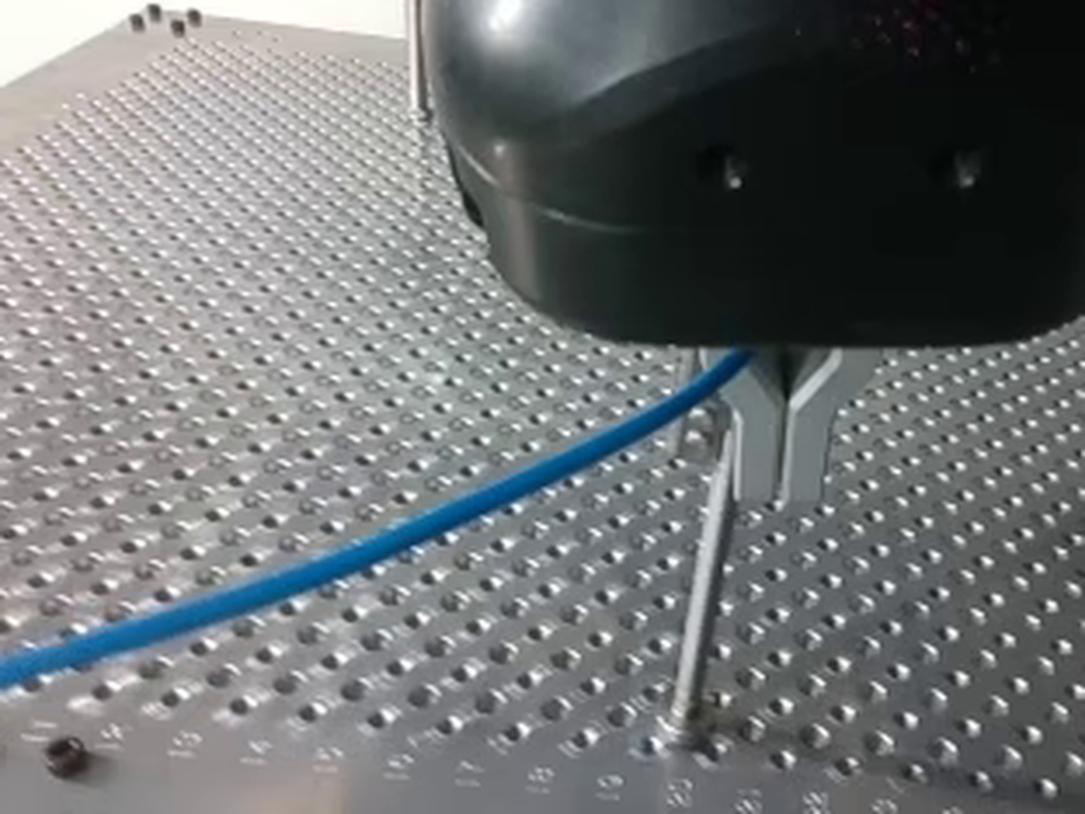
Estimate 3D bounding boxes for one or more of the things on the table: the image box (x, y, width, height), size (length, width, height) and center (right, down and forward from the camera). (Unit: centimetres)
1. metal rod: [661, 431, 76, 317]; [0.9, 0.9, 9.8]; [4.3, 5.9, 28.8] cm

